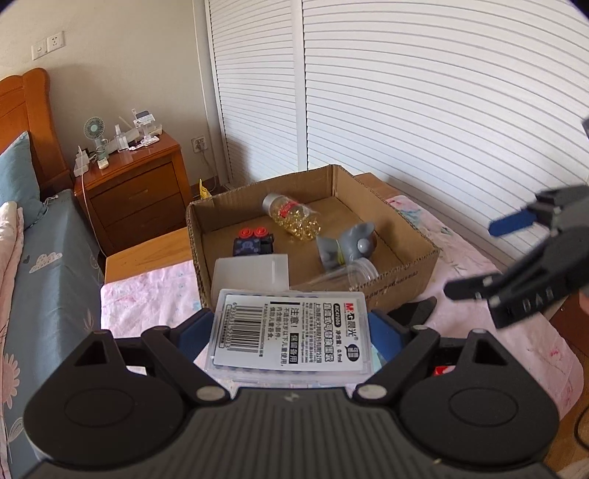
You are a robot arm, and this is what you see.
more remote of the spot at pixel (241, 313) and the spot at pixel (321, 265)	the spot at pixel (321, 265)
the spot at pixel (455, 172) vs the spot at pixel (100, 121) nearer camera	the spot at pixel (455, 172)
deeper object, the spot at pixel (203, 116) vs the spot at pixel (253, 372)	the spot at pixel (203, 116)
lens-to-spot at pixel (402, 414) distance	50 mm
